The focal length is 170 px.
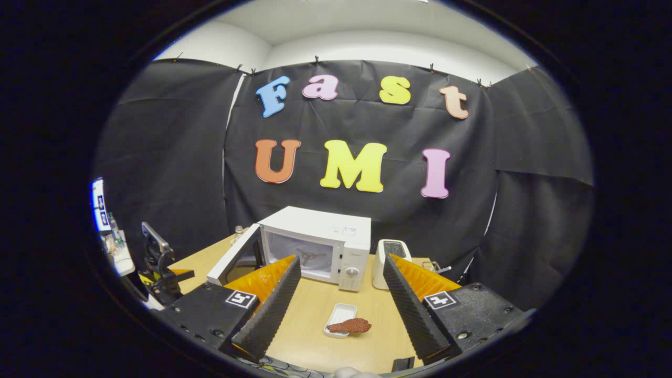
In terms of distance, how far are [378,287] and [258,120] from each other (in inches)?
49.33

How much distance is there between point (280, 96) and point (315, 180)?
683mm

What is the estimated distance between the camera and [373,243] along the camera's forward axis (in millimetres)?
909

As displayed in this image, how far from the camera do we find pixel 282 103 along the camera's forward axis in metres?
0.869

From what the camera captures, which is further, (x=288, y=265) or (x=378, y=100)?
(x=378, y=100)

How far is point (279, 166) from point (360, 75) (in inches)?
33.43

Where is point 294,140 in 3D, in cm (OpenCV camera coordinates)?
(-24.2, -34.3, 88.6)

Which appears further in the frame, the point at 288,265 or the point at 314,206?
the point at 314,206

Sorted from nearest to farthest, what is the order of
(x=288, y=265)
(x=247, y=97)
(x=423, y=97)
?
(x=288, y=265)
(x=423, y=97)
(x=247, y=97)

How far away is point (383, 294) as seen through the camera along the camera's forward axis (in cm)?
50.3

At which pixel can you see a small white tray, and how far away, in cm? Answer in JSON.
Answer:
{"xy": [338, 316], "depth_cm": 38.5}

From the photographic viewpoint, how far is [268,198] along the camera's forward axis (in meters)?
0.978

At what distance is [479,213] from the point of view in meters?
0.706

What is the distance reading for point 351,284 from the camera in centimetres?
50.4

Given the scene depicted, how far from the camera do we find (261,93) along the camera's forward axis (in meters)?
0.890

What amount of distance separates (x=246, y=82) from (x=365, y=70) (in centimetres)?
93.2

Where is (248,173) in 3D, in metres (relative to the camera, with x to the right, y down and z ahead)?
(-0.587, -0.150, 0.989)

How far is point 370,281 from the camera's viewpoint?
59.1 cm
